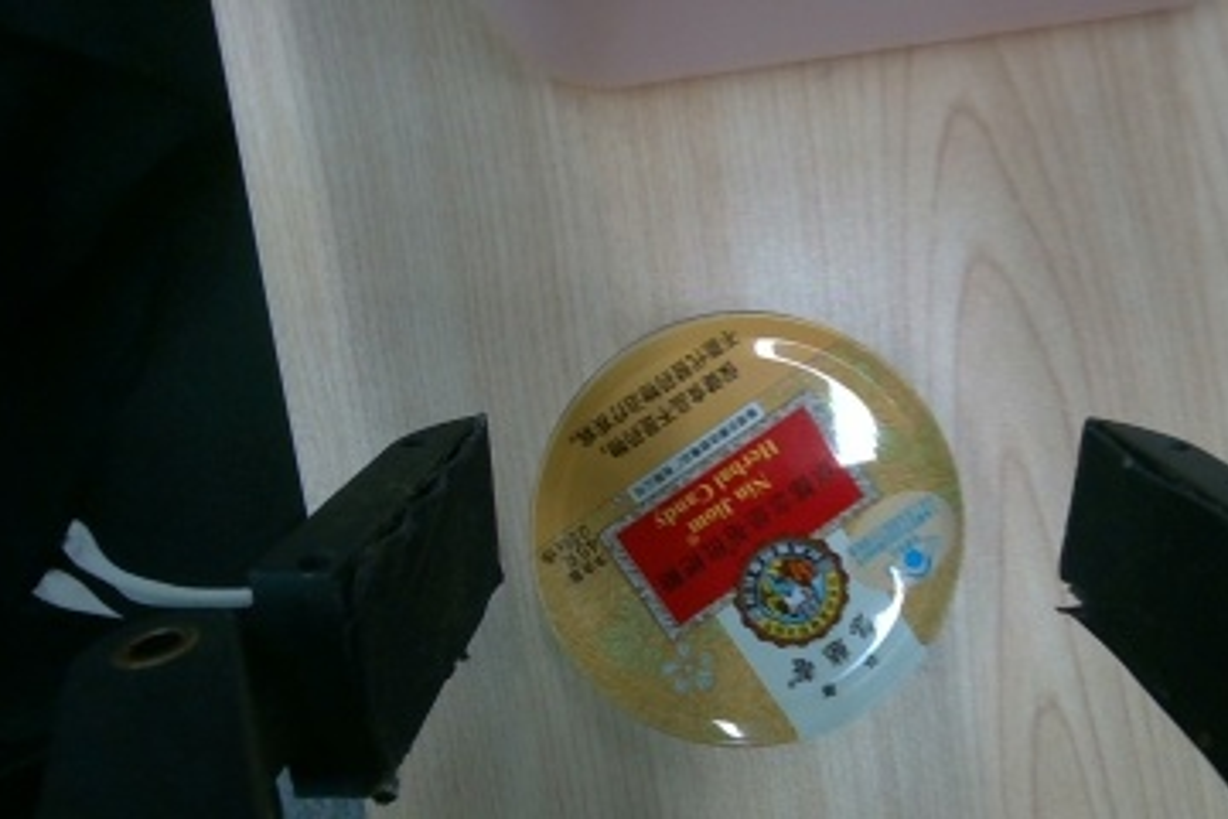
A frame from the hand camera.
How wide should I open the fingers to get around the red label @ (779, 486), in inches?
0.6 in
